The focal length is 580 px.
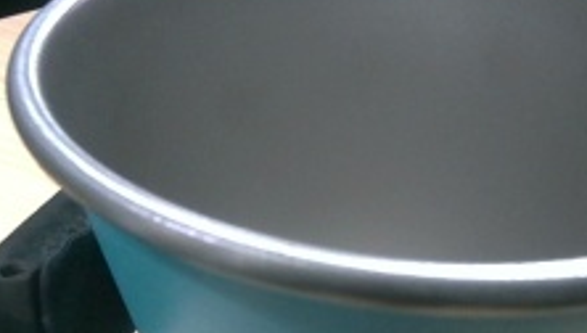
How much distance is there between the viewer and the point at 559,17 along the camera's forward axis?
0.291 feet

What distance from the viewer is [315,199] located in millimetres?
125

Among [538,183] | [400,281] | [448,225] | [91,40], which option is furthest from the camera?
[448,225]

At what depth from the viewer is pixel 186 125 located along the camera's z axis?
9.5cm

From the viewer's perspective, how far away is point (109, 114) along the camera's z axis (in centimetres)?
7.9

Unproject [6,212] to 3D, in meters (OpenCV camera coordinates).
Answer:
(-0.165, 0.027, 0.339)

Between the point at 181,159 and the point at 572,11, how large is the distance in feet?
0.219

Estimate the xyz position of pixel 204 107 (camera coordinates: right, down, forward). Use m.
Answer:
(-0.015, -0.010, 0.097)

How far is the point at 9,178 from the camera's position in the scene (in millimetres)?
370

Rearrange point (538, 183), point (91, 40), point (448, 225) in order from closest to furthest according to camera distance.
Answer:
point (91, 40)
point (538, 183)
point (448, 225)

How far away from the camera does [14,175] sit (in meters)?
0.374

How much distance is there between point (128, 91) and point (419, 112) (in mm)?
57

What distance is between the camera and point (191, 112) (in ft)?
0.313

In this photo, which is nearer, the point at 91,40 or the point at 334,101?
the point at 91,40

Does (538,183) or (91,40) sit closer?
(91,40)

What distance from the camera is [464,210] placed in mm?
116

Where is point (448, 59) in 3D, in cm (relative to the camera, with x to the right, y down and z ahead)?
(2.9, -2.0, 10.4)

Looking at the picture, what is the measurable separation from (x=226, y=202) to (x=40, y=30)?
50 mm

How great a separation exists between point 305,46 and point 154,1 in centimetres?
3.1

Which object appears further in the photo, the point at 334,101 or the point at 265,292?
the point at 334,101

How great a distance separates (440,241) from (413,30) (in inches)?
1.81

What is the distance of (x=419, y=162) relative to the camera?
11.9 centimetres
